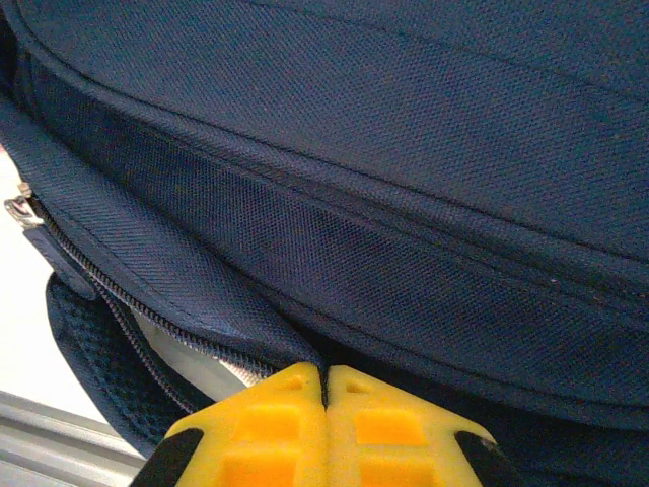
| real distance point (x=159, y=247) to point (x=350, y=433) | 3 inches |
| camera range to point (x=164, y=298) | 4 inches |
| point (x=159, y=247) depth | 4 inches |
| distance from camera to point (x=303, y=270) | 4 inches |
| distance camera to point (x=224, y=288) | 4 inches |
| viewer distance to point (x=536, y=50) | 3 inches |
